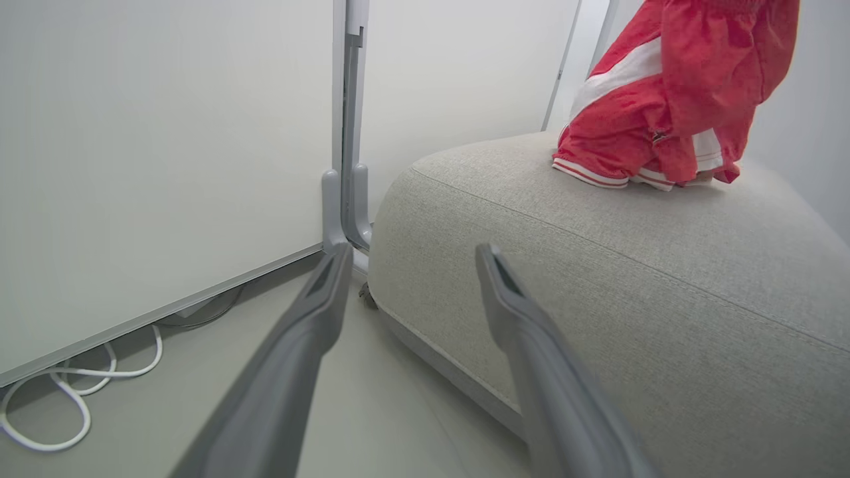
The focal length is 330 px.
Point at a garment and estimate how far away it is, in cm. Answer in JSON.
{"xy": [694, 64], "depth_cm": 27.8}
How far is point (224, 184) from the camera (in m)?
0.493
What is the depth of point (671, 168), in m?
0.333
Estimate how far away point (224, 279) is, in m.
0.555
